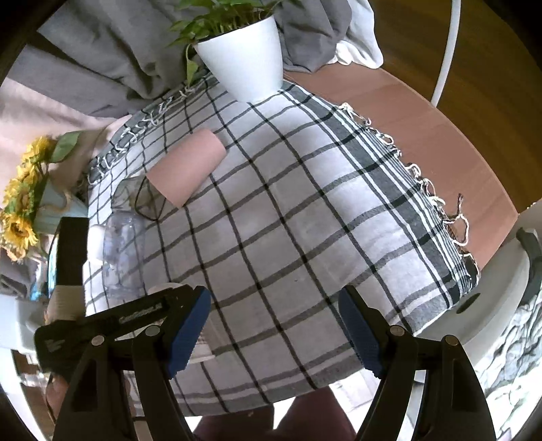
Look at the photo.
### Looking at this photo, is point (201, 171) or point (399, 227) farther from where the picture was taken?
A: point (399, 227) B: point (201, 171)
B

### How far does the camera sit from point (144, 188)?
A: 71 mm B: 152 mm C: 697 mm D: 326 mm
D

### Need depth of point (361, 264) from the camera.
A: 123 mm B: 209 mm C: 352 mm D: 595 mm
B

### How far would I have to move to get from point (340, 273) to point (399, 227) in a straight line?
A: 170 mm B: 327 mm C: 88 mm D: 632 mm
C

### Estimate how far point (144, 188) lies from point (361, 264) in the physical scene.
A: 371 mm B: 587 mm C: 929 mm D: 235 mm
A

